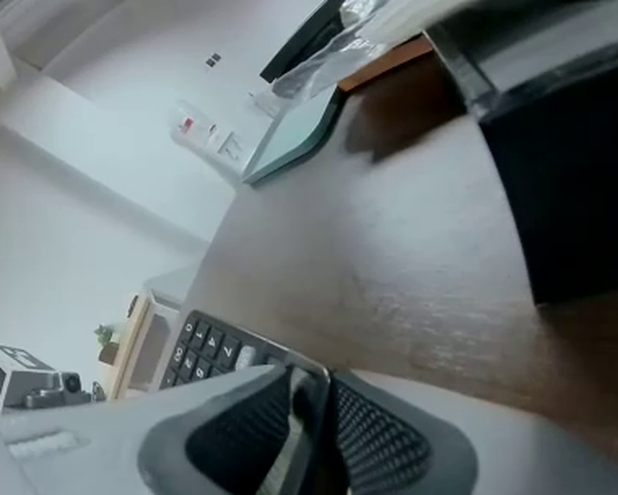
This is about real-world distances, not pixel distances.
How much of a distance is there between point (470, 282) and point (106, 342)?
246.6cm

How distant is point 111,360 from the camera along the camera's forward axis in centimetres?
157.4

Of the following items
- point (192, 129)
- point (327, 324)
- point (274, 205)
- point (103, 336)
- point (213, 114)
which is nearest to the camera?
point (327, 324)

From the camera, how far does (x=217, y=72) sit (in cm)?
233.8

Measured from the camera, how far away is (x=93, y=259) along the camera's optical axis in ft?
5.620

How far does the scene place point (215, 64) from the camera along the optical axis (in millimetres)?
2318

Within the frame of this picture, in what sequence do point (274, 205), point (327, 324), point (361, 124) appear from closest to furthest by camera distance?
point (327, 324), point (361, 124), point (274, 205)

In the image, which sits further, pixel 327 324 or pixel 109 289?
pixel 109 289

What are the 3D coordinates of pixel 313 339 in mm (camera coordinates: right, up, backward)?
(3, -64, -164)

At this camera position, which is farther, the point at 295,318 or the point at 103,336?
the point at 103,336

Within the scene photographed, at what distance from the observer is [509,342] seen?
79 mm

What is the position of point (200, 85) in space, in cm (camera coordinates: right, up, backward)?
(-117.2, 175.3, -225.4)

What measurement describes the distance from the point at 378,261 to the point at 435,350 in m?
0.066

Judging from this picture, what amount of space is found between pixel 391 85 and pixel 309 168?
13.9 cm

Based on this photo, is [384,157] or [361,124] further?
[361,124]

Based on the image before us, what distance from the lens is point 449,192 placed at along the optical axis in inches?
5.27

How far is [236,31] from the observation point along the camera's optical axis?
94.70 inches

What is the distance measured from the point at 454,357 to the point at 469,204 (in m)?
0.081

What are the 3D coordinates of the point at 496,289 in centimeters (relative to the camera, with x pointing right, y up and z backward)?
(8.4, -1.8, -9.3)

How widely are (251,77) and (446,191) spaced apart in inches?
128.91

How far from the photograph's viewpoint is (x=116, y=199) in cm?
181.0

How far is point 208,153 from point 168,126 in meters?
0.531

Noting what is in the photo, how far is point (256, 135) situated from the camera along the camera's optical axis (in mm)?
2667
